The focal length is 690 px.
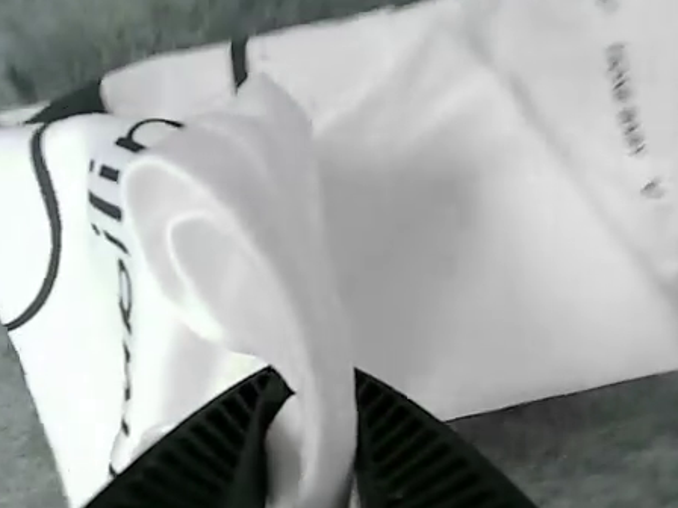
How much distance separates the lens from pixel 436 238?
0.613 feet

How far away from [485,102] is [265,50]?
0.197 feet

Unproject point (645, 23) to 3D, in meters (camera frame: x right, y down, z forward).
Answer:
(0.080, -0.060, 0.182)

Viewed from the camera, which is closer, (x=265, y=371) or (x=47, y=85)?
(x=265, y=371)

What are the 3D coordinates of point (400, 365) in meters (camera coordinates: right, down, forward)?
(0.017, 0.030, 0.186)

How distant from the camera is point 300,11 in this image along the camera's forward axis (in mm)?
183

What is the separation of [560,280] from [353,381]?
89mm

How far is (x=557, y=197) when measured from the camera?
18.9 centimetres

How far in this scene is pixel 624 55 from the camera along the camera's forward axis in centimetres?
18.4

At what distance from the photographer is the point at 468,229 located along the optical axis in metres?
0.187

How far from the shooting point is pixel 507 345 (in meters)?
0.188

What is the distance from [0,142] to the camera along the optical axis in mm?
178

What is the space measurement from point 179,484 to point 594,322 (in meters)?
0.135

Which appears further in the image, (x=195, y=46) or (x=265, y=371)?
(x=195, y=46)

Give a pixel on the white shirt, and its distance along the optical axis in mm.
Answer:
(525, 216), 191 mm

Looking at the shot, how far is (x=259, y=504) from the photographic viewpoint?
0.367 feet

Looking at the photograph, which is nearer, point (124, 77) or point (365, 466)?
point (365, 466)

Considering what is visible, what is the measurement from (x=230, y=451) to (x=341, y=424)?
0.076 ft
